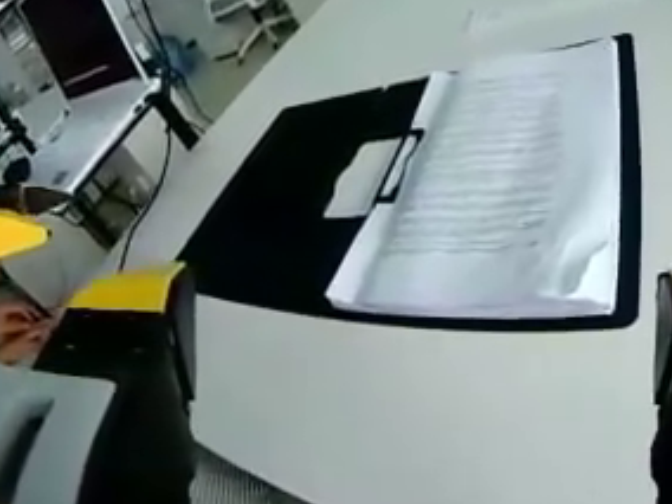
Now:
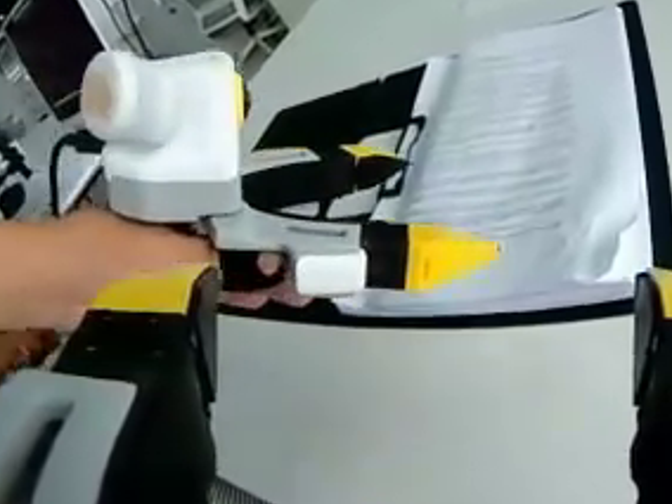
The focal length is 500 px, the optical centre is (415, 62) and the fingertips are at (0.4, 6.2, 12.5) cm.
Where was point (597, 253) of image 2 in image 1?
[567, 273]
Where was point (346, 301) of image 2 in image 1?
[338, 296]
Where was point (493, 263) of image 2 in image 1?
[473, 274]
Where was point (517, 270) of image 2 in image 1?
[494, 282]
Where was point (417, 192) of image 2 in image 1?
[410, 201]
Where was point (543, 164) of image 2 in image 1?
[528, 186]
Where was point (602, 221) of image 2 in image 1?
[575, 243]
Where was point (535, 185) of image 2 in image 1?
[519, 205]
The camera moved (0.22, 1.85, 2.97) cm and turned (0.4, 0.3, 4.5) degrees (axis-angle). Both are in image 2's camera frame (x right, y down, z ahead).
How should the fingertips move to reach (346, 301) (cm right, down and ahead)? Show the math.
Match in image 1: (338, 296)
Lens distortion: too large to triangulate
Depth ~ 32.0 cm
Right of the camera ~ -4.9 cm
Down from the camera ~ 16.8 cm
From the fingertips = (right, down, depth) - fingertips = (-4.9, 16.8, 32.0) - (0.4, 6.2, 12.5) = (-5.3, 10.6, 19.5) cm
Would closing now pinch that exact spot? no
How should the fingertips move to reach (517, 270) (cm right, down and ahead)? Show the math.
Match in image 1: (494, 282)
Lens distortion: too large to triangulate
Depth ~ 27.4 cm
Right of the camera ~ 6.0 cm
Down from the camera ~ 12.3 cm
From the fingertips = (right, down, depth) - fingertips = (6.0, 12.3, 27.4) - (0.4, 6.2, 12.5) = (5.6, 6.1, 14.9) cm
Would closing now pinch that exact spot? no
